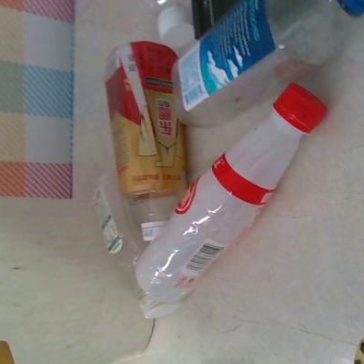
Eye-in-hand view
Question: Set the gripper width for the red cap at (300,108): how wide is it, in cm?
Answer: 2.9 cm

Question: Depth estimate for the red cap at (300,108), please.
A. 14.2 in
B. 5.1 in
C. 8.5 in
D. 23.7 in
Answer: C. 8.5 in

